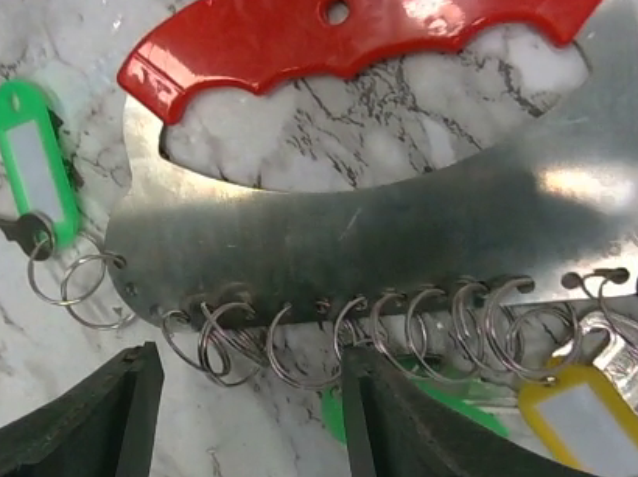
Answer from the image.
- In a copy of this image mirrored top-to-bottom, is the yellow-tagged key at <579, 414> to the left or right of the green-tagged key at <19, 111>?
= right
- Which direction, left or right, must x grow across the image so that the green-tagged key at <19, 111> gets a larger x than the yellow-tagged key at <579, 414>?
= left
